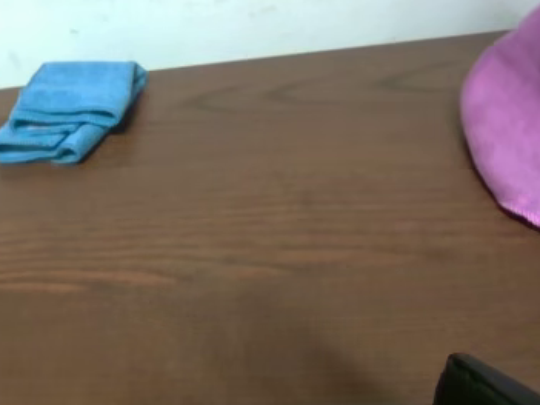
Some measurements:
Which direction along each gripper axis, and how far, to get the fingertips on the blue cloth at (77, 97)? left by 0.122 meters, down by 0.052 meters, forward by 0.410 meters
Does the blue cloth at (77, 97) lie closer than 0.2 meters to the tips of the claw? nope
